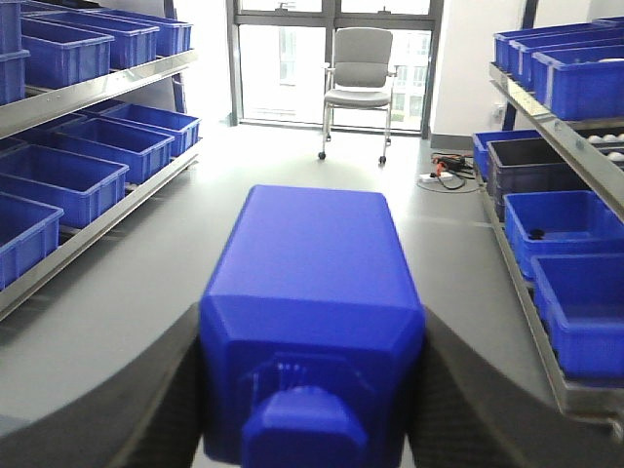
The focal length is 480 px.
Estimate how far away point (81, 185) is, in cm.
218.8
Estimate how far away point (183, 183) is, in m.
2.966
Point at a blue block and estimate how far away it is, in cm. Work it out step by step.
Pixel: (312, 292)
Edges: (199, 326), (425, 326)
Size in the image = 425 − 199 = 226 px
Physical size ≈ 4.6 cm
Depth = focal length × physical size ÷ size in the image = 480 × 4.6 ÷ 226 = 9.8 cm
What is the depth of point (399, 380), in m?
0.095
